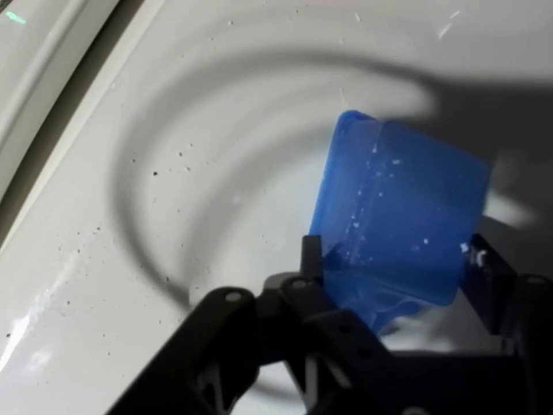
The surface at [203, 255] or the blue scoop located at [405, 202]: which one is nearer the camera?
the blue scoop located at [405, 202]
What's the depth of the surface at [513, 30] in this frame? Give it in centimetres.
20.2 centimetres
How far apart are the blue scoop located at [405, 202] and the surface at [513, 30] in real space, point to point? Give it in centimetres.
12.8 centimetres
